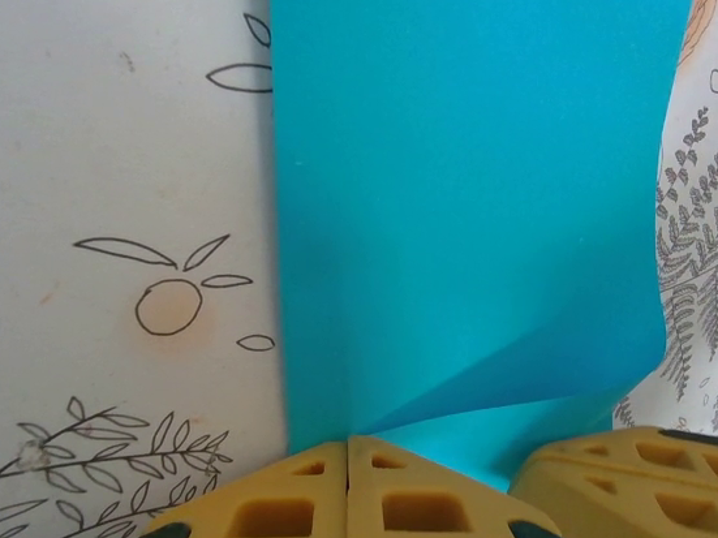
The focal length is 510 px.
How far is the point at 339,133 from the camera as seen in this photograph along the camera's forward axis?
2.79 inches

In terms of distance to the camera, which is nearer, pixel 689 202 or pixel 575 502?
pixel 575 502

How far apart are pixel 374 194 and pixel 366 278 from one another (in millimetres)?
13

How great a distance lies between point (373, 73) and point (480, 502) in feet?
0.195

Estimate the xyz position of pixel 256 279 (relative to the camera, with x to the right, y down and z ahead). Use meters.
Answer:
(-0.015, 0.001, 0.072)

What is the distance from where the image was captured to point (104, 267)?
6.0 cm

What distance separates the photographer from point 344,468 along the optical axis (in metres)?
0.078

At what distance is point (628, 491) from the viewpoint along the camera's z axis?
96 mm

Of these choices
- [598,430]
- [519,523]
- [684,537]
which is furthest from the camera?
[598,430]

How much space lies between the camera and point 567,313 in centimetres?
11.9

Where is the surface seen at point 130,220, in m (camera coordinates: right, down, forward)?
(-0.027, -0.006, 0.060)

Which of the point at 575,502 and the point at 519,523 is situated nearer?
the point at 519,523

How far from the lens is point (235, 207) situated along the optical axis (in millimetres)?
67

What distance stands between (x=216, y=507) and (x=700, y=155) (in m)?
0.139

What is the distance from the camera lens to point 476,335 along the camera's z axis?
10.2 cm

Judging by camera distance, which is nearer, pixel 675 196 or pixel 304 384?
pixel 304 384

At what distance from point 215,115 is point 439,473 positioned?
0.193 ft

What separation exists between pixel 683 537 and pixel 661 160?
8.1 centimetres

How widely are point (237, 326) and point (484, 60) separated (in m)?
0.056

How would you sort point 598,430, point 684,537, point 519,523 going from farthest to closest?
point 598,430 → point 684,537 → point 519,523

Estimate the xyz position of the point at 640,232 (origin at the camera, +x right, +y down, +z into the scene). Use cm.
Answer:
(6.7, -0.9, 12.5)

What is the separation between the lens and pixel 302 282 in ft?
0.248

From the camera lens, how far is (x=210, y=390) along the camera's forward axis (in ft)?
0.241
